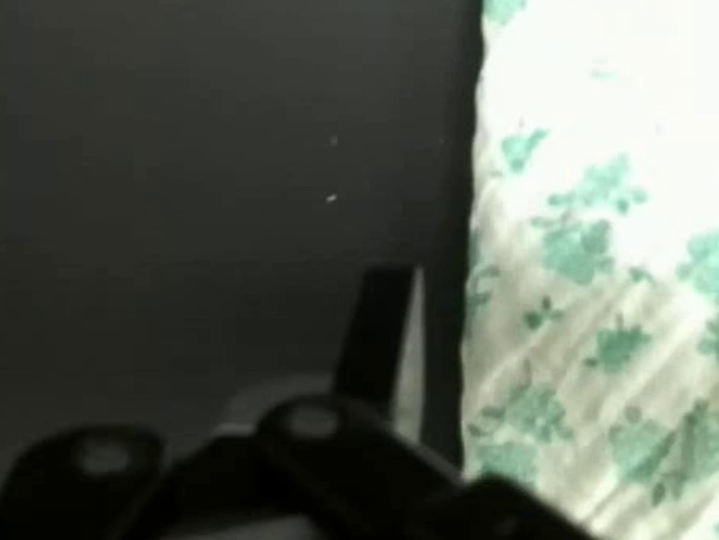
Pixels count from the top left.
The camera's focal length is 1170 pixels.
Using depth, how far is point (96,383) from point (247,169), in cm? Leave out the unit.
6.3

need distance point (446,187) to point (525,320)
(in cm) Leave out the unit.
4.0

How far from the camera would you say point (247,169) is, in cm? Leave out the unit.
26.8

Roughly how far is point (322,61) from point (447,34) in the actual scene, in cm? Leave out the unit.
2.8

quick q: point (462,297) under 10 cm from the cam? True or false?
False

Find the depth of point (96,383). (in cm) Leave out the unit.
28.7

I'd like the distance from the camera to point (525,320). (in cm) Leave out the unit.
23.8

